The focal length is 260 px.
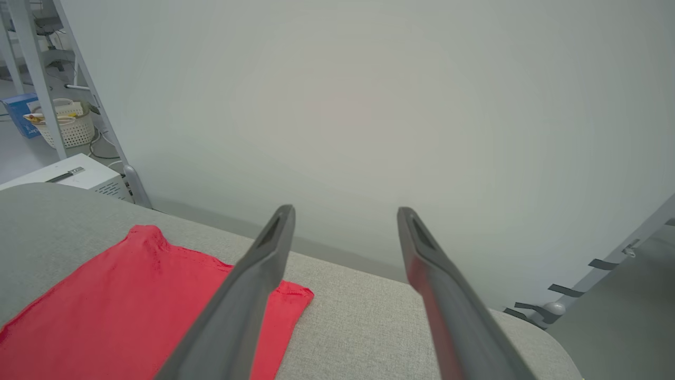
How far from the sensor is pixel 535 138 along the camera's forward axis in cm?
37.8

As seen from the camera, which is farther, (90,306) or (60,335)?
(90,306)

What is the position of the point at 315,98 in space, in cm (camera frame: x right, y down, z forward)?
(-3.6, -15.8, 45.1)

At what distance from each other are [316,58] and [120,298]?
44.0cm

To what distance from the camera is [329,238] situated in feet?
2.128

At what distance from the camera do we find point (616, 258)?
440 millimetres

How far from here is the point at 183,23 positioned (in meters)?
0.449

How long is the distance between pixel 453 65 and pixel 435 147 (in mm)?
128

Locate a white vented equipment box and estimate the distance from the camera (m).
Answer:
(74, 177), 0.846 m

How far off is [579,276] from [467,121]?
399mm

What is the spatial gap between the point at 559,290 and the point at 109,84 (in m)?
1.120

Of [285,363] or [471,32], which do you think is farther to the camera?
[471,32]

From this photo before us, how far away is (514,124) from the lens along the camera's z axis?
0.377 meters

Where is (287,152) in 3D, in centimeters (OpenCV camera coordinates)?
(-10.1, -7.7, 53.9)

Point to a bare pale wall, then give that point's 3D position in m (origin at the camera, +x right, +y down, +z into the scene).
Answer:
(369, 105), at (0.055, -0.139, 0.430)

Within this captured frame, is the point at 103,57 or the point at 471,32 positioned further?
the point at 103,57

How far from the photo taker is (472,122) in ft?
1.291

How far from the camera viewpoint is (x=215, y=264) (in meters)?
0.394

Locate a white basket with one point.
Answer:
(67,129)

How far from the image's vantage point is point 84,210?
1.504 feet
